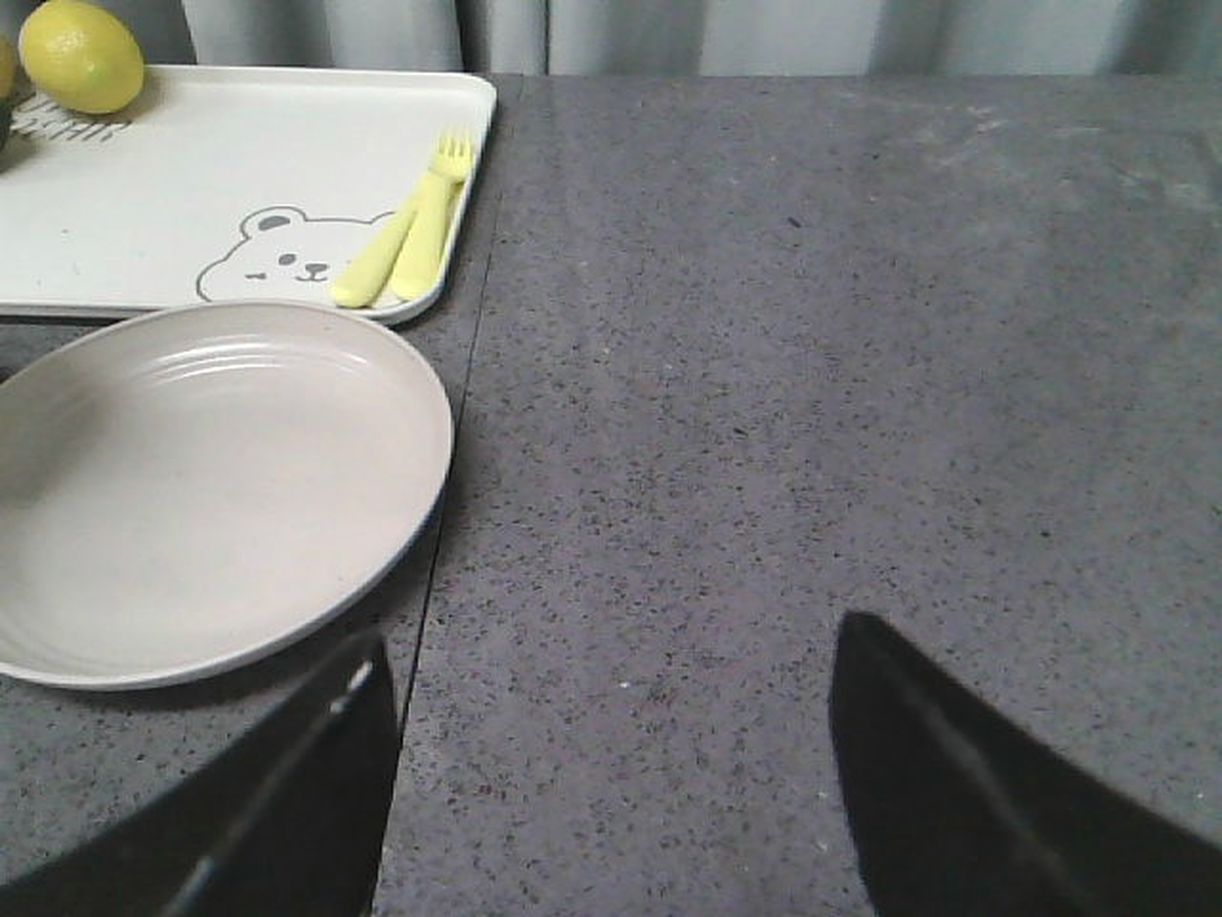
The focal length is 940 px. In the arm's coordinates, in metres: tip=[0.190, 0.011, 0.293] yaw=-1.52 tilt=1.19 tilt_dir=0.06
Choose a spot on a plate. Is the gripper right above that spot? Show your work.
Plate: pixel (222, 467)
Going straight down, the gripper lands: below the picture
Offset right in the picture ≈ -0.169 m
Offset up in the picture ≈ 0.217 m
Picture right, in the arm's axes = (cos(yaw), sin(yaw)) = (cos(-1.52), sin(-1.52)) = (0.051, -0.999)
Picture up, in the arm's axes = (-sin(yaw), cos(yaw)) = (0.999, 0.051)
Move = offset right * picture right + offset up * picture up = -0.169 * (0.051, -0.999) + 0.217 * (0.999, 0.051) = (0.208, 0.180) m
Goal = tip + move = (0.190, 0.011) + (0.208, 0.180) = (0.398, 0.191) m
Distance to move = sqrt(0.208^2 + 0.180^2) = 0.275 m
Lined up (within 0.02 m)? 0.275 >= 0.02, so no
